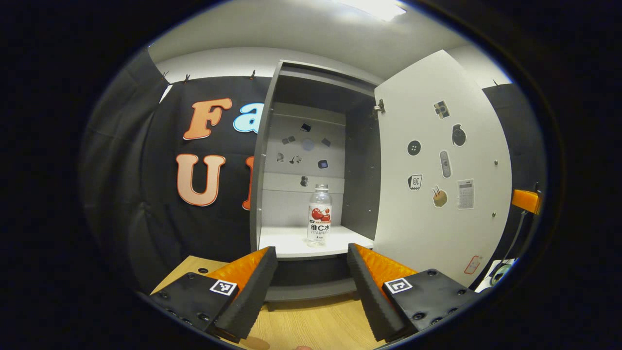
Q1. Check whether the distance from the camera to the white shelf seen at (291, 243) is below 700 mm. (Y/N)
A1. Y

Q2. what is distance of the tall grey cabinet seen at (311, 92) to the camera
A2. It's about 510 mm away.

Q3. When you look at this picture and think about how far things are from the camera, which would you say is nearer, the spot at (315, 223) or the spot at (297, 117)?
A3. the spot at (315, 223)

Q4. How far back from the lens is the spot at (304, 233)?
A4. It's about 535 mm away.

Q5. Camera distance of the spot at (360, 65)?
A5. The spot at (360, 65) sits about 1515 mm away.

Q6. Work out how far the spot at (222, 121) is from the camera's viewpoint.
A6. It's about 740 mm away.

